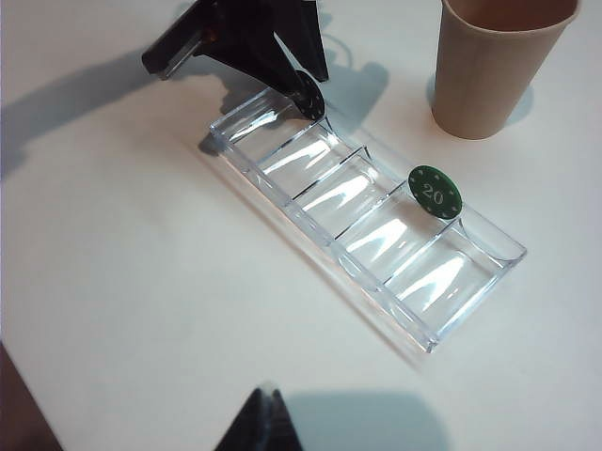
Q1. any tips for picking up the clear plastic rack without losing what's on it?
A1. keep it level and lift it slowly by its outer edges so nothing slides off.

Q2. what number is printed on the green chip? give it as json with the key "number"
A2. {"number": 20}

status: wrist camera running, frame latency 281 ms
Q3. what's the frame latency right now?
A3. the frame latency is 281 ms.

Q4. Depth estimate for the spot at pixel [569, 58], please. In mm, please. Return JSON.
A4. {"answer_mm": 345}

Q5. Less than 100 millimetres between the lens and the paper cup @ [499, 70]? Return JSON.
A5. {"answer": false}

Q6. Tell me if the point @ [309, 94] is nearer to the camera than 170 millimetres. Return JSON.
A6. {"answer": false}

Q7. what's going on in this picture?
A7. a black gripper is holding a dark round chip at one end of a clear divided rack on a white table, with a green chip resting in the rack and a brown cup nearby.

